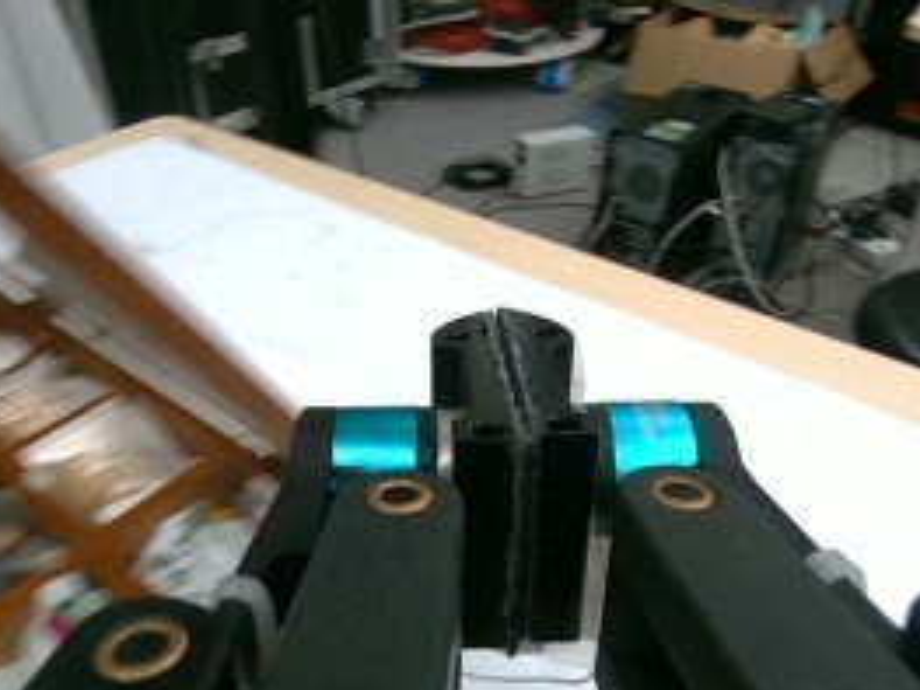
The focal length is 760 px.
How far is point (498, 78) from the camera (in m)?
2.826
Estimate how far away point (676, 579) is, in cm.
6.5
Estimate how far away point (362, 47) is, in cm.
233.3
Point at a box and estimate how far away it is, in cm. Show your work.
Location: (683, 50)
Edge pixels: (632, 53), (862, 57)
Span in the image = sqrt((862 - 632)^2 + (57 - 53)^2) = 230 px
Actual span: about 72.4 cm
Distance from the camera = focal length * actual span / span in the image = 760 * 72.4 / 230 = 239.2 cm
